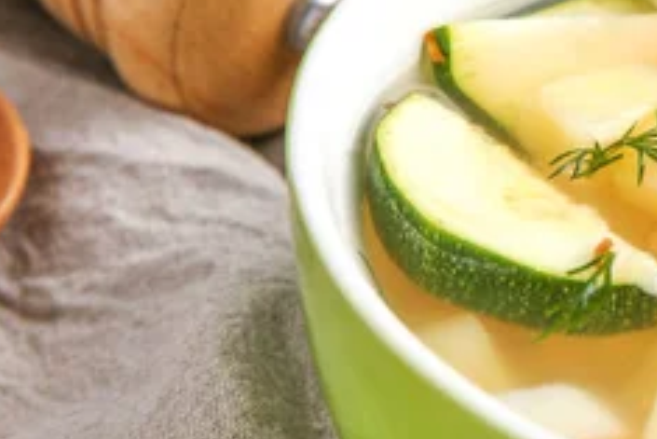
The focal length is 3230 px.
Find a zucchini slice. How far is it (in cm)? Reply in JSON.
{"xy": [501, 230], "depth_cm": 44.4}
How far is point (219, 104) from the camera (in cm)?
57.4
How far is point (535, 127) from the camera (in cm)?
47.0
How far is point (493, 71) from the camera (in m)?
0.477
